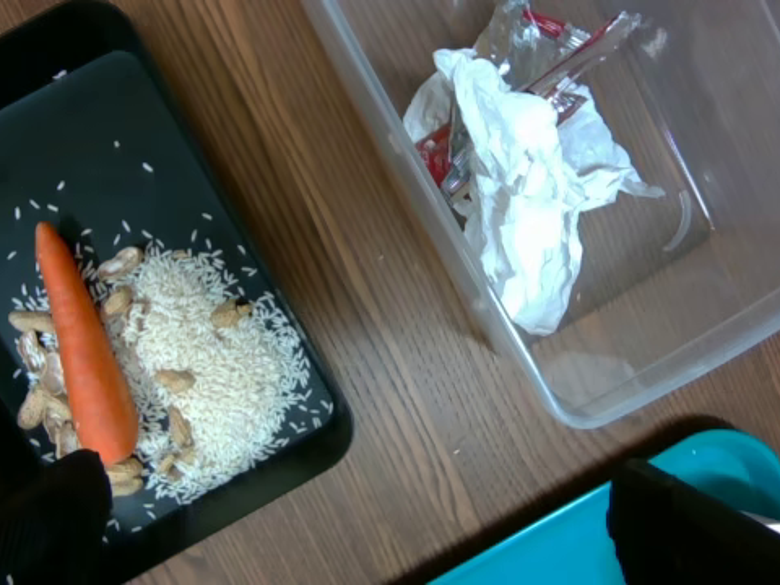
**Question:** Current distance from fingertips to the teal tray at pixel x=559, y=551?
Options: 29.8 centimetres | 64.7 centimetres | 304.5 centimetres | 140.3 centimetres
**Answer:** 29.8 centimetres

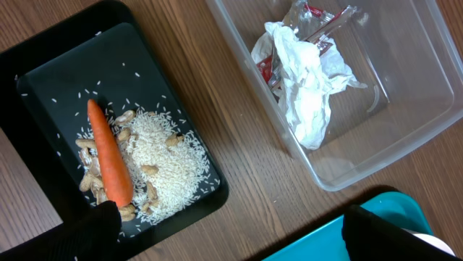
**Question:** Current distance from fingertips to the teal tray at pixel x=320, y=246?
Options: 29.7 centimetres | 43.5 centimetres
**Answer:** 29.7 centimetres

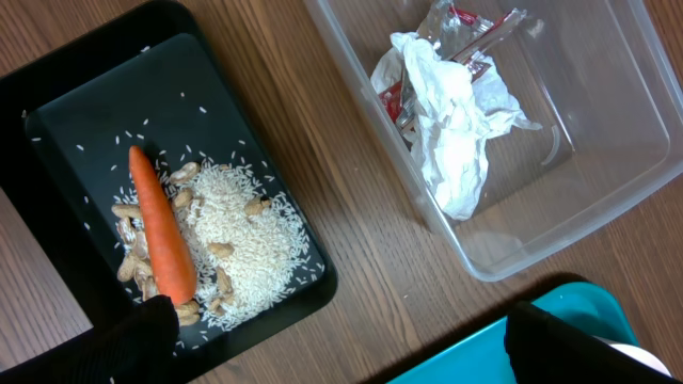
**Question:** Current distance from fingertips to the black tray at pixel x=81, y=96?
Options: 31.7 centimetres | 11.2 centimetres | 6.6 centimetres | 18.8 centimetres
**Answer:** 31.7 centimetres

